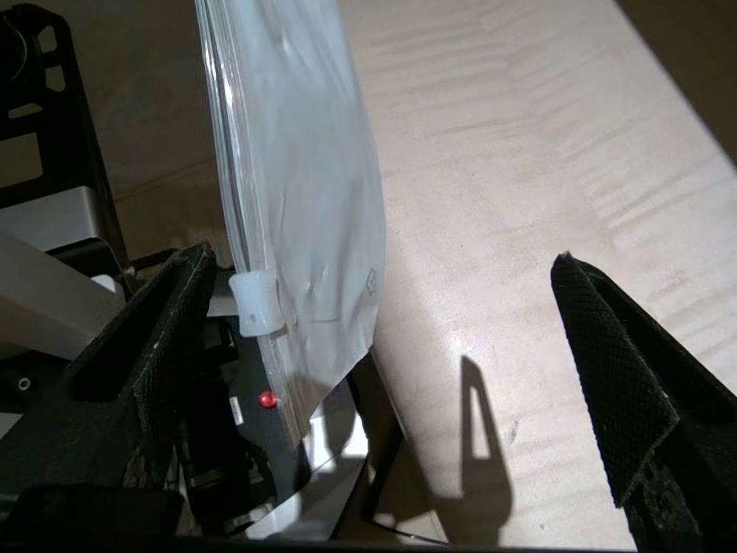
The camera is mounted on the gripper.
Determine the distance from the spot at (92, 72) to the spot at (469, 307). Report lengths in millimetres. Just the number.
1394
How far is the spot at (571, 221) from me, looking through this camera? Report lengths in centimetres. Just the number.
26.5
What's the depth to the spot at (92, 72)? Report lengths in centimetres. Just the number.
126.3
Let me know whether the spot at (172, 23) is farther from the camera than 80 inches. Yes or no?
No
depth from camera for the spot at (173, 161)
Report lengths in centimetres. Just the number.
116.3
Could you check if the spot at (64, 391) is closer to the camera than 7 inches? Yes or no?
Yes
